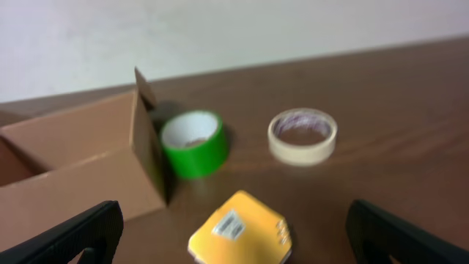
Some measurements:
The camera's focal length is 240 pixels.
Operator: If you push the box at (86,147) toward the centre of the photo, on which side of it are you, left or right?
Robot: left
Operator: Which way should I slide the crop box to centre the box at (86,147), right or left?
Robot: left
